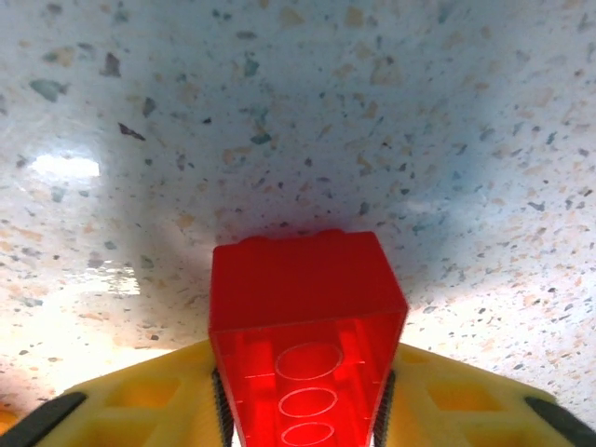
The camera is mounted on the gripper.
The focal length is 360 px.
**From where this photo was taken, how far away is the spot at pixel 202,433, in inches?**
2.4

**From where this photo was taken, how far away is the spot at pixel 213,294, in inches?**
2.4

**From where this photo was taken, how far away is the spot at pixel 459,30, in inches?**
2.2

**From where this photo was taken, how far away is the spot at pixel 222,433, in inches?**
3.0

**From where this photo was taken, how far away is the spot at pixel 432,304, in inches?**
3.9

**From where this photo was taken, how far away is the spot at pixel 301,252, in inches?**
2.8

